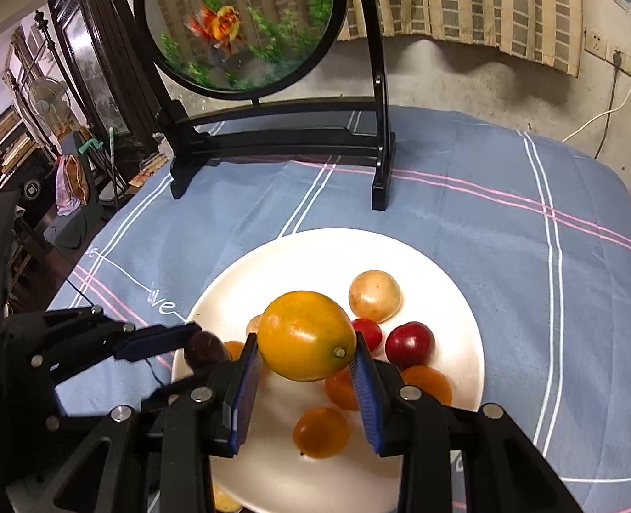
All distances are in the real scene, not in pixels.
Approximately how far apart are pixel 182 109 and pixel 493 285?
0.524 m

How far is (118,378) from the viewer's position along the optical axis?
0.808 feet

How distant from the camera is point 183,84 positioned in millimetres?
329

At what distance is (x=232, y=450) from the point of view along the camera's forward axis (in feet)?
0.198

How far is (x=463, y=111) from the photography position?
0.780 meters

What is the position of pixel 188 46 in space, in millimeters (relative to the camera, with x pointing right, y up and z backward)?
(-171, 291, -278)

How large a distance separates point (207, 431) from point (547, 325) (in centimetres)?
27.5

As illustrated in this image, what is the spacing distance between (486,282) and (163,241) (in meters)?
0.409

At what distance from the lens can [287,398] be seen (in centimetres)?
21.1

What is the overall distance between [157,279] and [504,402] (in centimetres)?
39.7

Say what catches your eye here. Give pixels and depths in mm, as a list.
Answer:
- large orange fruit (307,335): 92 mm
- plate (449,282): 216 mm

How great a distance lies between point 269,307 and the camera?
108 millimetres

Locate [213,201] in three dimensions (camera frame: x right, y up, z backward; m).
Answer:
(-0.150, 0.083, -0.396)

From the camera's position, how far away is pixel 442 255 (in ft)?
0.877

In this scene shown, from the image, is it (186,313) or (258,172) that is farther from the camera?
(258,172)

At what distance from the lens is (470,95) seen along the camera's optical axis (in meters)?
0.719

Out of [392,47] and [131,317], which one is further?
[392,47]

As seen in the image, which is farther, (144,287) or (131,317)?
(144,287)
